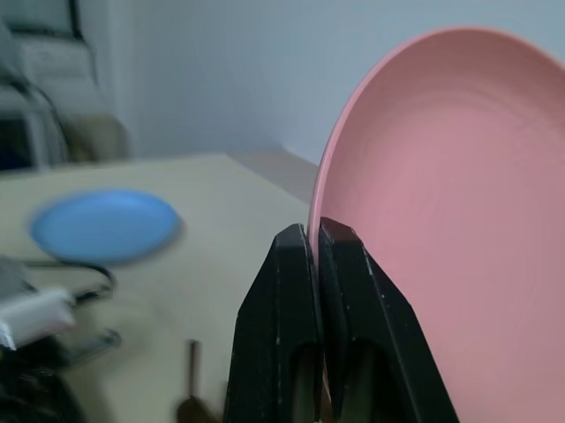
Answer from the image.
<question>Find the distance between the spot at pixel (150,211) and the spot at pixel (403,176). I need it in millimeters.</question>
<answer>Somewhere around 500mm.</answer>
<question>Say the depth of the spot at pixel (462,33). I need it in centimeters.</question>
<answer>Maybe 12.1cm.</answer>
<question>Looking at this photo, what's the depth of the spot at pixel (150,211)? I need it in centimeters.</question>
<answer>It's about 56.1cm away.</answer>
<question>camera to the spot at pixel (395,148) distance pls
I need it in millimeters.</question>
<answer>Close to 129mm.</answer>
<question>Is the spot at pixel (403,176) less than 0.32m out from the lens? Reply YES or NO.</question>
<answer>YES</answer>
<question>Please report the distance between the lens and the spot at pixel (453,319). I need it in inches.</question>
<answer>About 5.0in from the camera.</answer>
